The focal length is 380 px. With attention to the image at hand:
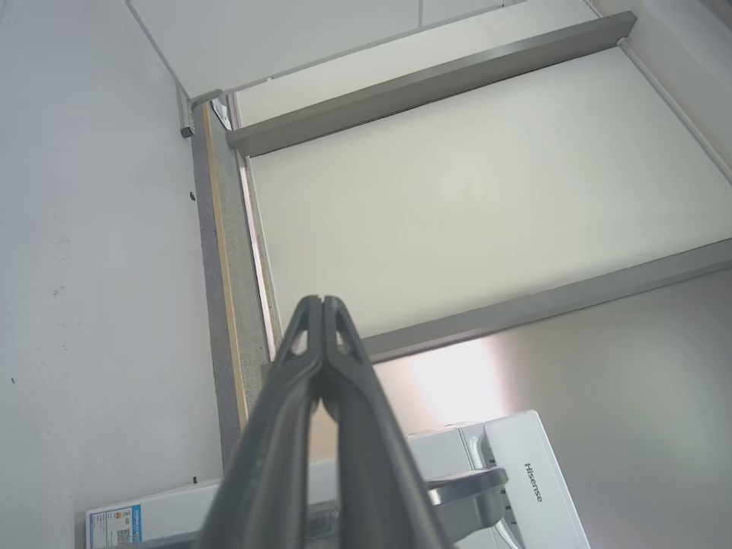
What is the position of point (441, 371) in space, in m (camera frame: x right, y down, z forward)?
(0.295, 0.384, 1.512)

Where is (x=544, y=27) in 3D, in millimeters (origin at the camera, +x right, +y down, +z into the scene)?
(964, -1330, 2032)

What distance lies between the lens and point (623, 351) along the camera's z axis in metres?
1.466

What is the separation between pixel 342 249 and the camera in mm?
1794

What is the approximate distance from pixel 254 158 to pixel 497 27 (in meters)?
1.541

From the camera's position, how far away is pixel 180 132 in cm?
180.9

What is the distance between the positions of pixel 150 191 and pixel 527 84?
1905 millimetres

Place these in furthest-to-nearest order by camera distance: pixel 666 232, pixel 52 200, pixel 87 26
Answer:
1. pixel 666 232
2. pixel 87 26
3. pixel 52 200

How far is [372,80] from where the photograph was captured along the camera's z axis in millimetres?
2059

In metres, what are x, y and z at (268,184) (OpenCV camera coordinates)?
(-0.529, -0.485, 2.002)

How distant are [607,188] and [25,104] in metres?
2.106

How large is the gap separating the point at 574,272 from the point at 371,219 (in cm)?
89.5

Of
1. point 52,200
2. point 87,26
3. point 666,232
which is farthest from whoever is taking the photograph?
point 666,232

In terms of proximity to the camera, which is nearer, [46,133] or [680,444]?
[46,133]

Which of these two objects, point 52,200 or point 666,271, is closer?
point 52,200

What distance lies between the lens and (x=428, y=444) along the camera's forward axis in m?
0.593

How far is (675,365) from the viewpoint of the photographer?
4.688ft

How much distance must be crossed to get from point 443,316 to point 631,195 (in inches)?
38.72

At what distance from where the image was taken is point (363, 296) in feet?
5.572

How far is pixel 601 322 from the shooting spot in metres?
1.510

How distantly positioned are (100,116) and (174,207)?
1.417ft

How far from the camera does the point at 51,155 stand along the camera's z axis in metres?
0.869
